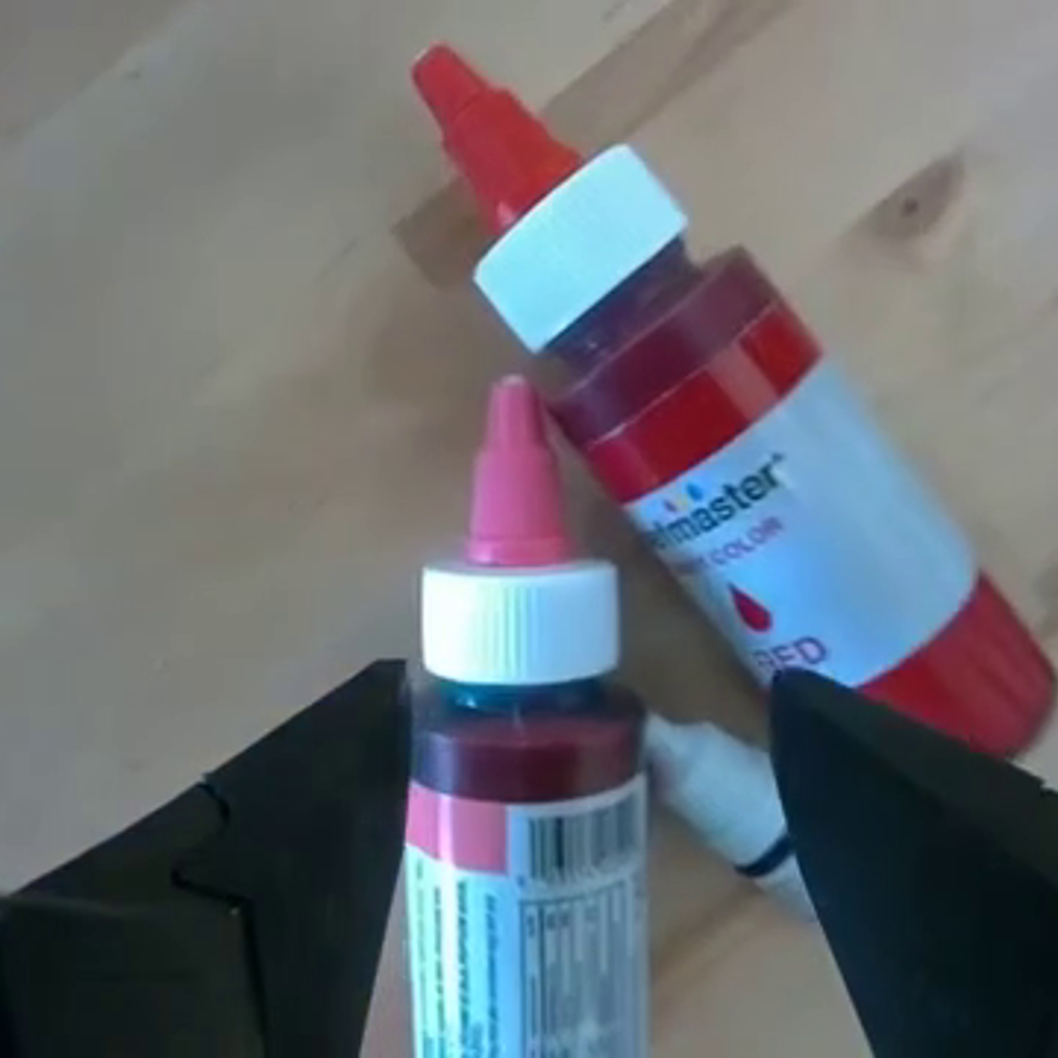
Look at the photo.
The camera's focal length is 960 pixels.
Give the larger red bottle's coordinates in the camera frame, in inches, with axes x right, y forward, z up. (1.5, 4.7, 0.0)
